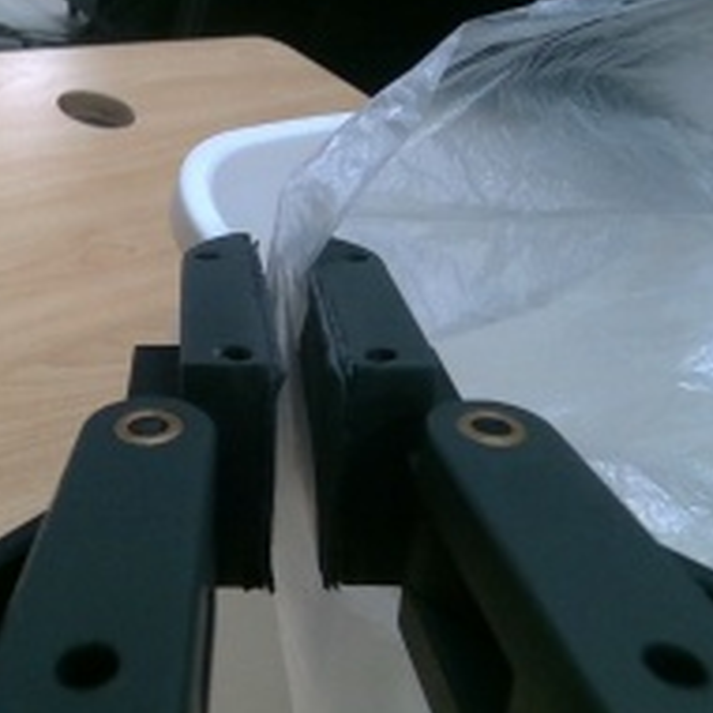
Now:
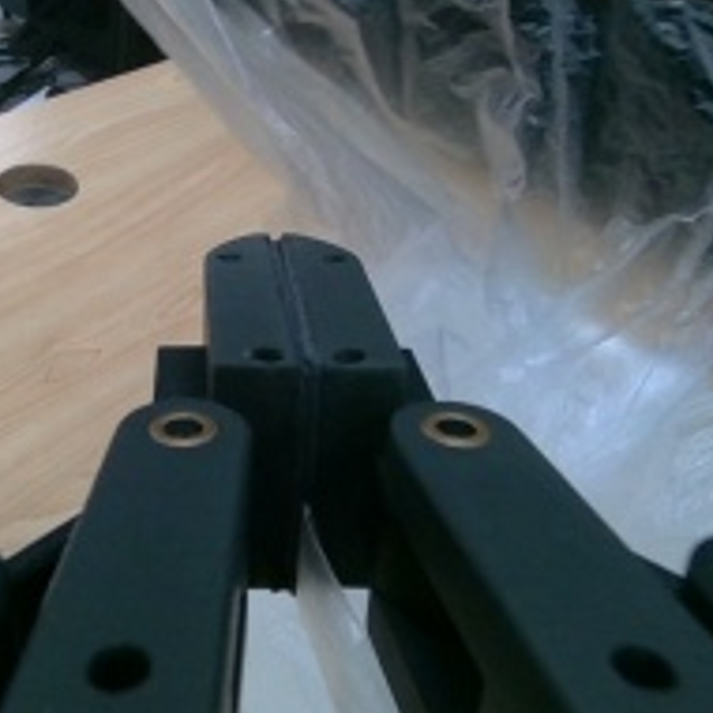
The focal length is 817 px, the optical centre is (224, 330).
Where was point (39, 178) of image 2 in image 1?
[96, 107]
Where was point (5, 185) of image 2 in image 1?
[63, 102]
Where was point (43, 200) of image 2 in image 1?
[99, 122]
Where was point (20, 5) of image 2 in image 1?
[89, 1]
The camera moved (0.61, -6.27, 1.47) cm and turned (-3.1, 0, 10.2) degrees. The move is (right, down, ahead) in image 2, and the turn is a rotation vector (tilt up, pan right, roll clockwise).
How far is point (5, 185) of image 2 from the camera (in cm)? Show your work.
In image 1: (63, 102)
Lens distortion: small
Corrected for the turn = (63, 102) rotated by (3.1, 0, -10.2) degrees = (18, 87)
Shift in y = 87 − 185 = -98 px
Pixels from centre = 87 − 330 = -243 px
Depth = (focal length × move down − pixels from centre × move ahead) ÷ shift = (817 × (-6.27) − (-243) × 1.47) ÷ (-98) = (-5122.59 − (-357.21)) ÷ (-98) = -4765.38 ÷ (-98) = 48.6 cm
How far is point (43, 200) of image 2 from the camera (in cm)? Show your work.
In image 1: (99, 122)
Lens distortion: small
Corrected for the turn = (99, 122) rotated by (3.1, 0, -10.2) degrees = (58, 100)
Shift in y = 100 − 200 = -100 px
Pixels from centre = 100 − 330 = -230 px
Depth = (focal length × move down − pixels from centre × move ahead) ÷ shift = (817 × (-6.27) − (-230) × 1.47) ÷ (-100) = (-5122.59 − (-338.1)) ÷ (-100) = -4784.49 ÷ (-100) = 47.8 cm
